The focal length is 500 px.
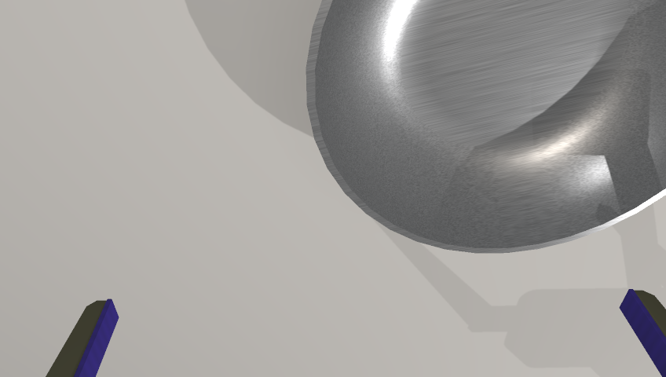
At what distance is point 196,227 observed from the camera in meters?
0.25

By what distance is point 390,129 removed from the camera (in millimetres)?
204

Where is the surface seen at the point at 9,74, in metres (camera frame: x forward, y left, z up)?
(0.197, 0.129, 0.045)

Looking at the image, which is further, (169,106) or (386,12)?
(169,106)

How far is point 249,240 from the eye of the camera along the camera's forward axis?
25.4 cm

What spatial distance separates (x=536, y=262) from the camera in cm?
26.7

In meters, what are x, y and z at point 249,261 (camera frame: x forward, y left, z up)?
(0.263, 0.044, -0.039)

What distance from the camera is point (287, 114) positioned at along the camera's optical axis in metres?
0.21

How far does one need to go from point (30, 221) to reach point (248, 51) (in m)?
0.14

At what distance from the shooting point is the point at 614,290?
28.2 centimetres

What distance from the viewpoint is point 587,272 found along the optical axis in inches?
10.74

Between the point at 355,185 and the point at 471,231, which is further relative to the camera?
the point at 471,231

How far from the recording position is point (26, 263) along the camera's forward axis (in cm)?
26.1

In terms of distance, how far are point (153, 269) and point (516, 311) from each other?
0.21 meters

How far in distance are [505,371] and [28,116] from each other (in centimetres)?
31.0

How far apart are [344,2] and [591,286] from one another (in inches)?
8.63
